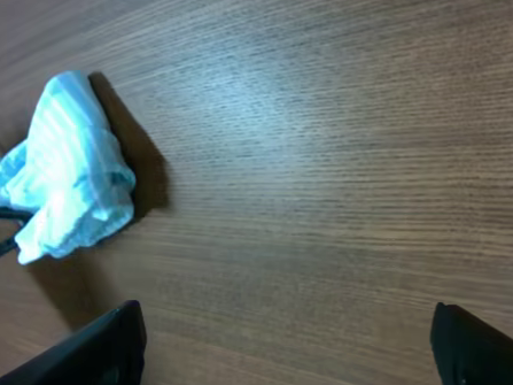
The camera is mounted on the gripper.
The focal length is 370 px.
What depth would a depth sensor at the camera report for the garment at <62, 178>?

10.2 inches

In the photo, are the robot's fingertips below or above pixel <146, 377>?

above

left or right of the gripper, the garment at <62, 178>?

left

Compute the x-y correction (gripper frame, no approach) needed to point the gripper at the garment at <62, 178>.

6.5 inches to the left and 1.3 inches down

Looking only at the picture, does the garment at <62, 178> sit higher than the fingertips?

yes

